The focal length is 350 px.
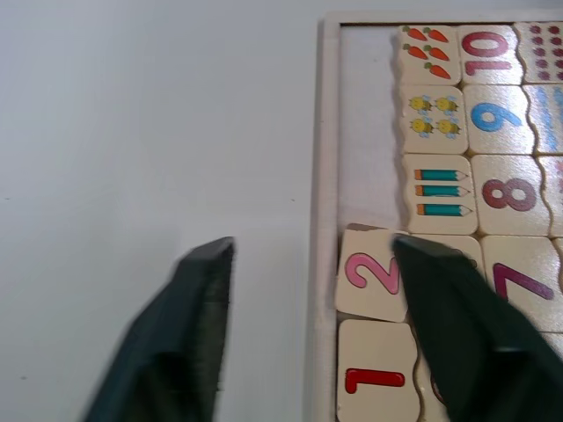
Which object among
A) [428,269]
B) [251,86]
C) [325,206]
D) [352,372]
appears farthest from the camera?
[251,86]

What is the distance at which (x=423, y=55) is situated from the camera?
172 millimetres

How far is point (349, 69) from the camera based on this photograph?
0.18m

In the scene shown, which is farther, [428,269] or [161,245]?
[161,245]

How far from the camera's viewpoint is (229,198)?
15.8 centimetres

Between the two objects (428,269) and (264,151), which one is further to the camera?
(264,151)

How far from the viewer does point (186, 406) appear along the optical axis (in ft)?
0.20

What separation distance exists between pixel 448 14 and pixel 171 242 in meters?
0.19

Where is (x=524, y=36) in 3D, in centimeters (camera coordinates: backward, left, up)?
(-17.1, -12.2, 8.8)

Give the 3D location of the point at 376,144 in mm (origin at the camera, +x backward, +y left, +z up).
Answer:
(-159, -44, 31)

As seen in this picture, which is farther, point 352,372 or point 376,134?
point 376,134

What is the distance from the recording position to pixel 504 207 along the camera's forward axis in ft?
0.47

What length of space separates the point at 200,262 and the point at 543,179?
5.89 inches

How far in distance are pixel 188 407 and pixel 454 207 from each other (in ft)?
0.41

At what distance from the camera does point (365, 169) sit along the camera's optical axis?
0.509ft

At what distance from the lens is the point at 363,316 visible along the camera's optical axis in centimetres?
13.3

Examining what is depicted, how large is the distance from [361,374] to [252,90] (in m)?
0.14

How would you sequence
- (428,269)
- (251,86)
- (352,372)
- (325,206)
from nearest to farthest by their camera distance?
(428,269) < (352,372) < (325,206) < (251,86)

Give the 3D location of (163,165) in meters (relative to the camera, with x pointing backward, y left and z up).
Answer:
(-0.167, 0.057, 0.022)

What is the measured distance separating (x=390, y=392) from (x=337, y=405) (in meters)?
0.02

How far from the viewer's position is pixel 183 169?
0.17m

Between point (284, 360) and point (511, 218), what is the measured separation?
109 millimetres

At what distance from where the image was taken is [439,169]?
0.15 metres
